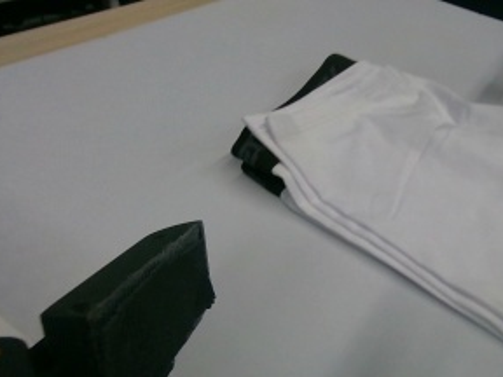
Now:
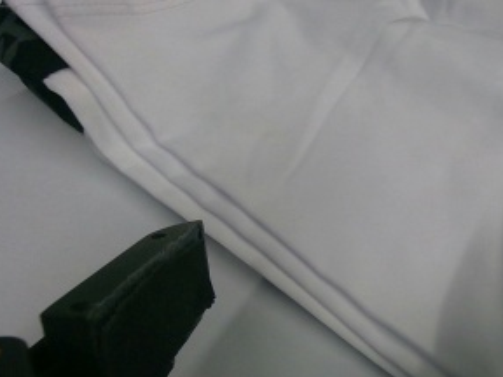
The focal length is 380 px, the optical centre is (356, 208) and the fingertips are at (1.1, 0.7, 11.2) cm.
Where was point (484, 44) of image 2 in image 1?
[491, 139]
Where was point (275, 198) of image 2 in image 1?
[388, 227]
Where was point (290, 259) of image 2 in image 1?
[404, 258]
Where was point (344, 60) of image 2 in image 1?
[410, 152]
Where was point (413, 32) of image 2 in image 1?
[449, 134]
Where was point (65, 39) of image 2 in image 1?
[277, 148]
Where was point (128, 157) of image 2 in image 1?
[309, 208]
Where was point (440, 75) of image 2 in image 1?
[468, 159]
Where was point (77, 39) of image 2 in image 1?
[282, 148]
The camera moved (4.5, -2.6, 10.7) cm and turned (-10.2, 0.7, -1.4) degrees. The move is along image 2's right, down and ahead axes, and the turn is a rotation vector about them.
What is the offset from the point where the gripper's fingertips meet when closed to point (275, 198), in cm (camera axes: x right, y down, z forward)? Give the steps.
Same point in image 1: (388, 227)
Lens distortion: small
Without the rotation = (388, 227) rotated by (10.2, -0.7, 1.4) degrees = (384, 160)
Parallax in x = 384 − 275 = 109 px
Pixels from centre = 384 − 356 = 28 px
Depth = (focal length × move right − pixels from centre × move ahead) ÷ parallax = (380 × 4.5 − 28 × 10.7) ÷ 109 = (1710 − 299.6) ÷ 109 = 1410.4 ÷ 109 = 12.9 cm
Right of the camera = (x − centre x) × depth ÷ focal length = (275 − 356) × 12.9 ÷ 380 = -2.7 cm
Down from the camera = (y − centre y) × depth ÷ focal length = (198 − 208) × 12.9 ÷ 380 = -0.3 cm
Offset = (right, down, depth) − fingertips = (-2.7, -0.3, 12.9) − (1.1, 0.7, 11.2) = (-3.8, -1.0, 1.7) cm
If I closed now, would that point be between the fingertips? no
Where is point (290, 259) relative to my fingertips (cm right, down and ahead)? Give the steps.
Same point in image 1: (404, 258)
Lens distortion: small
Without the rotation = (404, 258) rotated by (10.2, -0.7, 1.4) degrees = (399, 191)
Parallax in x = 399 − 290 = 109 px
Pixels from centre = 399 − 356 = 43 px
Depth = (focal length × move right − pixels from centre × move ahead) ÷ parallax = (380 × 4.5 − 43 × 10.7) ÷ 109 = (1710 − 460.1) ÷ 109 = 1249.9 ÷ 109 = 11.5 cm
Right of the camera = (x − centre x) × depth ÷ focal length = (290 − 356) × 11.5 ÷ 380 = -2.0 cm
Down from the camera = (y − centre y) × depth ÷ focal length = (259 − 208) × 11.5 ÷ 380 = 1.5 cm
Offset = (right, down, depth) − fingertips = (-2.0, 1.5, 11.5) − (1.1, 0.7, 11.2) = (-3.1, 0.8, 0.3) cm
If I closed now, would that point be between the fingertips? maybe
